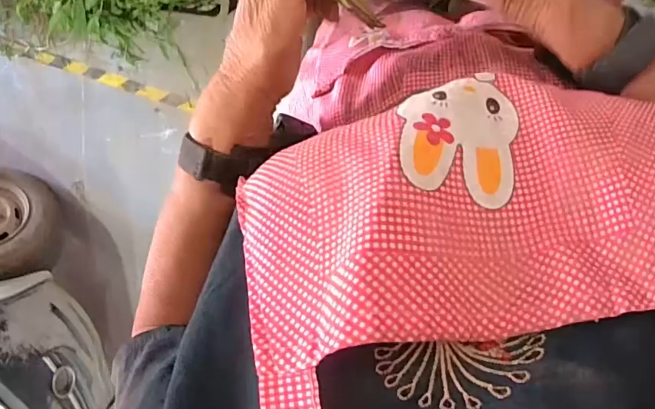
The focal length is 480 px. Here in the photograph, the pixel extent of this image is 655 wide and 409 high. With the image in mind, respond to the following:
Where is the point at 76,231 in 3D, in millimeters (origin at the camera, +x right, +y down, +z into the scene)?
(-995, 146, 1706)

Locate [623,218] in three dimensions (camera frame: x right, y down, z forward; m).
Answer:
(0.124, 0.012, 0.173)

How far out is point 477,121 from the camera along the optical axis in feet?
0.738

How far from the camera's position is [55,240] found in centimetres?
160.8

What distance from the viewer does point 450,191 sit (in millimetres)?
203

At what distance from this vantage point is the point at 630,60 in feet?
0.727

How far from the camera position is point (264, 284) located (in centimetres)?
20.4

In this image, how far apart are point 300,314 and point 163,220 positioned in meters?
0.166

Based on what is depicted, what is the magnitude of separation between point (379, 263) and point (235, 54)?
17.3 centimetres

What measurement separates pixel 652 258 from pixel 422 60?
0.713ft

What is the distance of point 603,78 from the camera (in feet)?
0.776

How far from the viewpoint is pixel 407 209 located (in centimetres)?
19.1

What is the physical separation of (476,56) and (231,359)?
9.91 inches

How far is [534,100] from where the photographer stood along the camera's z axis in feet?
0.755

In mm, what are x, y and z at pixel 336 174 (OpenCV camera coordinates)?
(4, -14, 218)

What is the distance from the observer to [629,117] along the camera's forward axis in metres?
0.200

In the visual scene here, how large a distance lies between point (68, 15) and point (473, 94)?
0.952 meters

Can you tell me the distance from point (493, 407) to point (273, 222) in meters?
0.128
